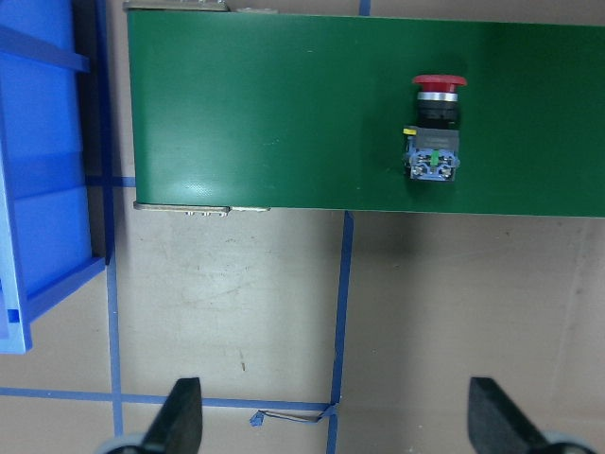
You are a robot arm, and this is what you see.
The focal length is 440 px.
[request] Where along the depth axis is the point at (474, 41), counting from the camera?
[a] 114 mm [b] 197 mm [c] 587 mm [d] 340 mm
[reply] d
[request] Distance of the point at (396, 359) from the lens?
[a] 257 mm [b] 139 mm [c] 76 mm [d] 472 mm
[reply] d
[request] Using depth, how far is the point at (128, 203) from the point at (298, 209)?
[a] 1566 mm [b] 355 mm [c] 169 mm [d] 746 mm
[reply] c
